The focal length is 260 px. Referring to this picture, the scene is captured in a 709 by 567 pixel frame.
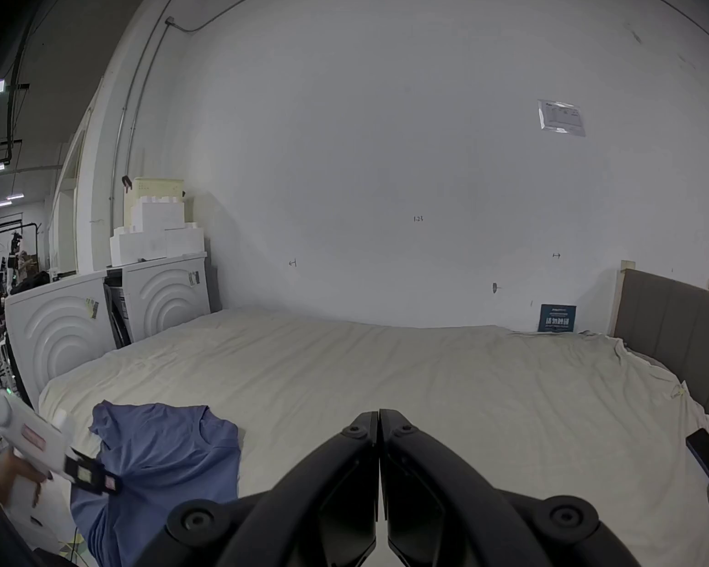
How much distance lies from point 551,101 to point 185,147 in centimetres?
233.9

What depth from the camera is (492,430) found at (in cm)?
41.0

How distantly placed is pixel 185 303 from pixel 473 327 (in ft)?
4.930

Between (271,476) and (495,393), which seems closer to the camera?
(271,476)

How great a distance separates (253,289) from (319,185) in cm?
70.7

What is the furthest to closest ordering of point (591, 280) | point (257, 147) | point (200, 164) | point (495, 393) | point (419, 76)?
point (200, 164) > point (257, 147) > point (419, 76) > point (591, 280) > point (495, 393)

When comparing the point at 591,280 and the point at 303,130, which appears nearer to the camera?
the point at 591,280

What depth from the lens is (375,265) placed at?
1174mm

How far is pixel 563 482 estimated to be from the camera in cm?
23.8

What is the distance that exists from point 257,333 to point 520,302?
1.124 m

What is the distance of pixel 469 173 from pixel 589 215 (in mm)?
573

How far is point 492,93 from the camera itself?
0.845 metres

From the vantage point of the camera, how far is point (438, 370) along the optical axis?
2.228 ft

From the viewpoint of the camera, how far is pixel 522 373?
1.954ft

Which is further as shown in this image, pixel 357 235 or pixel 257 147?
pixel 257 147

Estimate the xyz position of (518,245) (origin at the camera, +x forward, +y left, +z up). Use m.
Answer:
(0.929, -0.674, 0.168)

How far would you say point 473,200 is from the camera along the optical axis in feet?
3.189

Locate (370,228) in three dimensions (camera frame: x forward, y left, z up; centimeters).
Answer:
(115.6, -7.0, 24.9)

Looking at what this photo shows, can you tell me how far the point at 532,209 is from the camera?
34.73 inches

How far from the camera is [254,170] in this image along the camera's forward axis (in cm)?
134.9

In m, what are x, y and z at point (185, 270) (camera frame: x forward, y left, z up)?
(1.298, 0.971, 0.085)

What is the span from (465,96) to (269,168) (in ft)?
3.445

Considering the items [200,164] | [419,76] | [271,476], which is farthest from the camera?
[200,164]
